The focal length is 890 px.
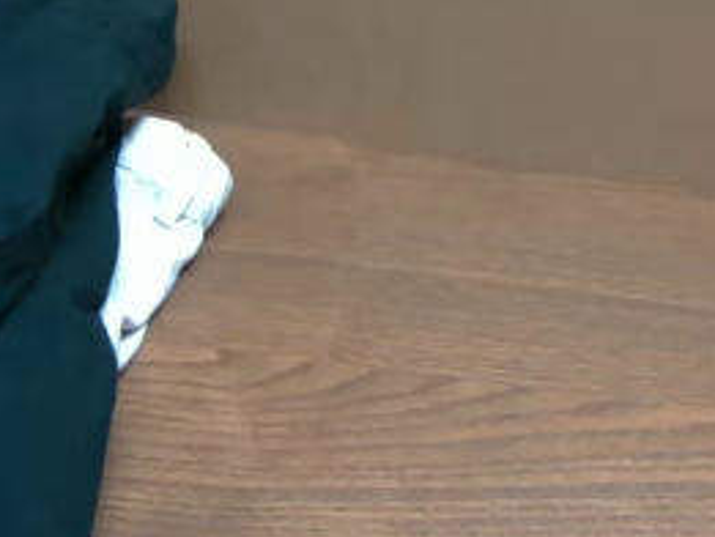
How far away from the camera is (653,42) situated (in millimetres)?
556

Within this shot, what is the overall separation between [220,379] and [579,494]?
0.157 meters

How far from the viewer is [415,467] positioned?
0.350 meters

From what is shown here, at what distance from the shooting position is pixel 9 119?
381mm

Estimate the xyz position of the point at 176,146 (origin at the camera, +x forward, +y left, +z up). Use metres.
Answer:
(0.476, 0.089, 0.062)

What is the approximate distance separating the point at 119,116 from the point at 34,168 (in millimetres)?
78

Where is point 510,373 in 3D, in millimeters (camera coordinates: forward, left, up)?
(405, -72, -49)

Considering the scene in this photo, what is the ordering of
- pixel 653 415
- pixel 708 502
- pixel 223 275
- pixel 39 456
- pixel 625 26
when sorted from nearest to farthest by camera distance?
1. pixel 39 456
2. pixel 708 502
3. pixel 653 415
4. pixel 223 275
5. pixel 625 26

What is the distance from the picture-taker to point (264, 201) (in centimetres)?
53.6

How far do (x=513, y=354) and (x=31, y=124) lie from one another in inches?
8.93

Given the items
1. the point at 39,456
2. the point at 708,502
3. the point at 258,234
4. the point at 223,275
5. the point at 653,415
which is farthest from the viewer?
the point at 258,234

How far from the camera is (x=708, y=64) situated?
0.558m

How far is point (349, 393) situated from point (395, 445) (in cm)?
3.7

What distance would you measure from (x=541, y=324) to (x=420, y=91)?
21.7cm

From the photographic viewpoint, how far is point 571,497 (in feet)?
1.109

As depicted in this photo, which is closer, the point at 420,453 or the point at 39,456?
the point at 39,456

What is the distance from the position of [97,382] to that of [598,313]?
0.252 m

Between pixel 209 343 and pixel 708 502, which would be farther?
pixel 209 343

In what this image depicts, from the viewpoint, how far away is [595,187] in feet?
1.951

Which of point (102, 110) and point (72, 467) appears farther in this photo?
point (102, 110)

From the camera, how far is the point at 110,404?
0.323 metres

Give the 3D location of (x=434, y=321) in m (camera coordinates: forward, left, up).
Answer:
(0.439, -0.039, -0.026)

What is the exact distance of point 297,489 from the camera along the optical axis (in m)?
0.337
